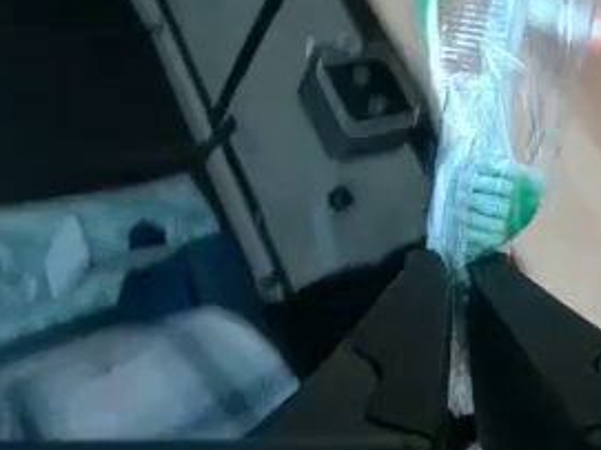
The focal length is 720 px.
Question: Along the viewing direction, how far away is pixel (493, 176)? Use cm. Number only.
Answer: 10.2

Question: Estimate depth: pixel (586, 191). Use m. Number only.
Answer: 0.280

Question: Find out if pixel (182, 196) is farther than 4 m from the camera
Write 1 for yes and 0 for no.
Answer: 0

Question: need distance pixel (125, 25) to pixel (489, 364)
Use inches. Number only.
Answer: 111.3

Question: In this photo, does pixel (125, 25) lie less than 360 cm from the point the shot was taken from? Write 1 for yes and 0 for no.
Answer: 1

